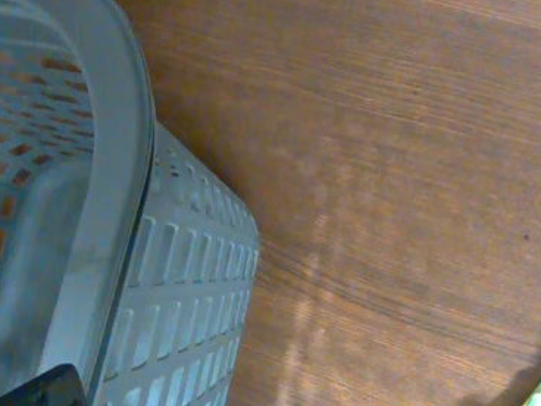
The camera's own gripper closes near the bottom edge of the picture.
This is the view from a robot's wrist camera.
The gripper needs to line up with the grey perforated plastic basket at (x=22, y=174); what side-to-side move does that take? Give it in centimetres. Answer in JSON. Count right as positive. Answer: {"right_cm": -27.3}
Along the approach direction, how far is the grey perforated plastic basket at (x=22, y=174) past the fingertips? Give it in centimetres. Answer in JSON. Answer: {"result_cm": 33.1}
